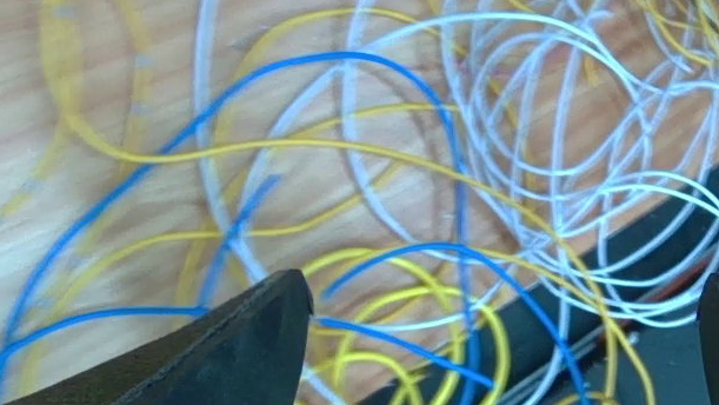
How far away does the point at (58, 398) sit from the point where this was shot?
=> about 9 centimetres
Estimate depth: the point at (667, 164).
=> about 27 centimetres
In this picture, how far from the camera is the point at (337, 284)?
=> about 25 centimetres
